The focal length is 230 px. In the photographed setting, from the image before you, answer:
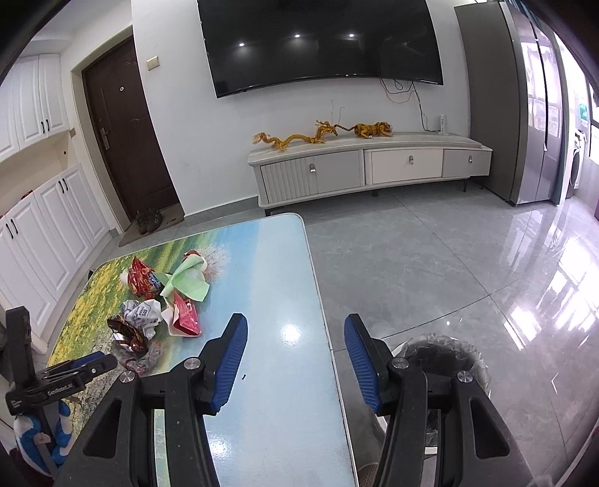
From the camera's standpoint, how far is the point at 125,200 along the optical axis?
76.07 inches

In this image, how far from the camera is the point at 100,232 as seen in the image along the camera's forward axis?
5.578 ft

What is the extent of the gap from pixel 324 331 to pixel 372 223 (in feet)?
3.62

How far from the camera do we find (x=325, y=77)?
1.05 meters

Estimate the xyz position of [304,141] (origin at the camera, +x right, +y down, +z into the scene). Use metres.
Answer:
(0.054, -0.739, 1.282)

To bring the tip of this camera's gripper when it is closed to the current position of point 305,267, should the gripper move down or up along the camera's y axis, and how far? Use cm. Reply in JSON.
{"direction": "up", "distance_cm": 2.7}

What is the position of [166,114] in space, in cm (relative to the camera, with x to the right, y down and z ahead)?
(-83.3, -94.7, 108.5)

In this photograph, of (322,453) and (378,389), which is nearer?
(378,389)

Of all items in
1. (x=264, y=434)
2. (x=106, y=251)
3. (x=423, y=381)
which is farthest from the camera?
(x=106, y=251)

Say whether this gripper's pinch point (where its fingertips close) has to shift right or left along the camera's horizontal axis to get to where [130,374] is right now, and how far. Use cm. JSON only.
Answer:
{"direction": "left", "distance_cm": 6.5}

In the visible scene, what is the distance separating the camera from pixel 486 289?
73.7 centimetres

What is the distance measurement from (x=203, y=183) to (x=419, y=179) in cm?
147.2

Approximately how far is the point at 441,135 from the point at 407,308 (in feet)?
4.71

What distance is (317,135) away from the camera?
1.24m

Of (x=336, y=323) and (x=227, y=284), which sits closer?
(x=227, y=284)

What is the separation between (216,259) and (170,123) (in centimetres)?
134.0

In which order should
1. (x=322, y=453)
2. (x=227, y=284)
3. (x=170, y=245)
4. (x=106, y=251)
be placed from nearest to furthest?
1. (x=322, y=453)
2. (x=227, y=284)
3. (x=170, y=245)
4. (x=106, y=251)

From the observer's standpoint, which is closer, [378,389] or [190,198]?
[378,389]

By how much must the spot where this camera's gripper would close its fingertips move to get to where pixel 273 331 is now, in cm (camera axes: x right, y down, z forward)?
(-2.7, 4.5, 12.9)

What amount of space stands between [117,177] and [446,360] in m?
2.79

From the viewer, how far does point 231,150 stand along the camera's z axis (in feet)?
4.37

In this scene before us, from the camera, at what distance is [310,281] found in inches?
12.24

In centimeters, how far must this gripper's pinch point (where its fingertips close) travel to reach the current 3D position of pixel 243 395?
13.4

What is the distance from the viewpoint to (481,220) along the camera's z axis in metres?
1.10

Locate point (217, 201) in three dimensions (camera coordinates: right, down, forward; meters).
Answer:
(-0.561, -0.428, 1.546)

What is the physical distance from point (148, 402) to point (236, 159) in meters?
1.54

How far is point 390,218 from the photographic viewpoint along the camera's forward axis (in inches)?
49.33
